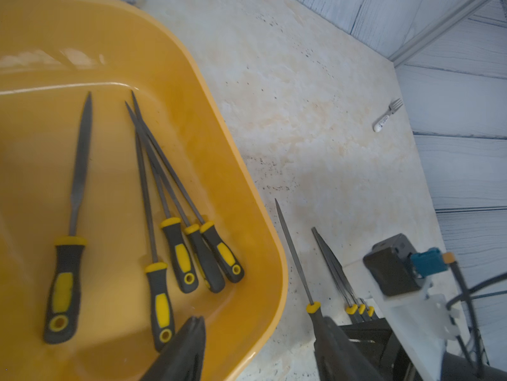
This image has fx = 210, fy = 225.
Along the gripper's pointing direction, how far is the fingertip plane from the storage box at (24, 164)? A rough figure will do. Spell it out.
Answer:
Eight centimetres.
Based on the wrist camera, what up or down move of the end effector aligns it with the storage box at (24, 164)? A rough figure will do. Spell it out.
Answer:
Up four centimetres.
What's the horizontal offset of the storage box at (24, 164) from the tool tip in this view? A rough figure will do. Spell it out.
Answer:
Left sixteen centimetres.
